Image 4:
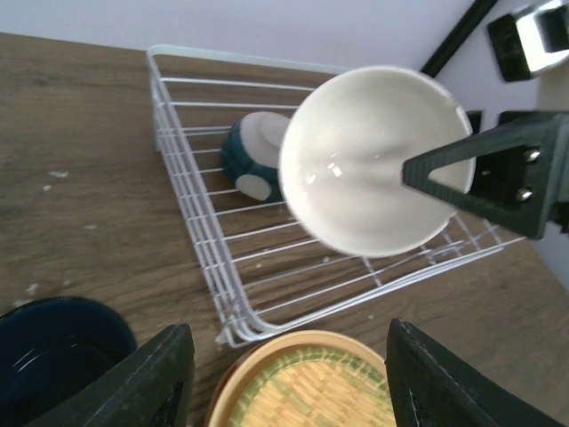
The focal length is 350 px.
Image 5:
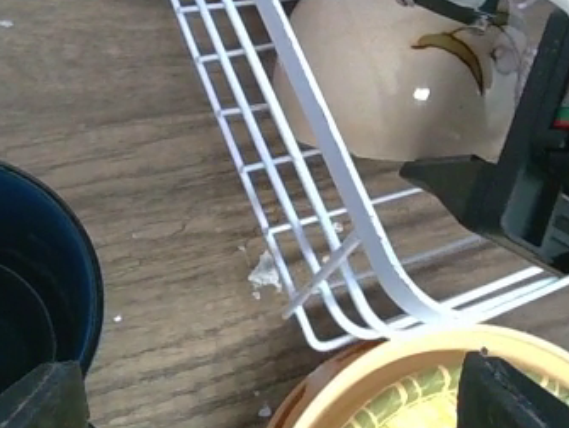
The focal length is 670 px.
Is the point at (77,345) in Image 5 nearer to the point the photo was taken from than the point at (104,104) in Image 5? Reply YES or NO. YES
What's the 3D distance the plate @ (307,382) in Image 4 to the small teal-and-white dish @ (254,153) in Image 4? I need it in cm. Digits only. 23.5
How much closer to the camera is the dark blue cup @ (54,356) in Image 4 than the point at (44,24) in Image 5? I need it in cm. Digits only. 4.6
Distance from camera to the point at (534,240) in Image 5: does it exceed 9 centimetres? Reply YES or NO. YES
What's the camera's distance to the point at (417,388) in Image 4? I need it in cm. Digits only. 7.5
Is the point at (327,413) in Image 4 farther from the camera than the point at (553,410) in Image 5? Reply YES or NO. YES
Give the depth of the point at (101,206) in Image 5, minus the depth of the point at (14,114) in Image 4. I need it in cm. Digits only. -8.9
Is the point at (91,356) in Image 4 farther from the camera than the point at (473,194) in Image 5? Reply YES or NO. YES
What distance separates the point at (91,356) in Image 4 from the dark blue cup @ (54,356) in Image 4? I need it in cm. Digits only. 2.5
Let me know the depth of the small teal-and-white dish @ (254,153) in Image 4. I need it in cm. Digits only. 38.4
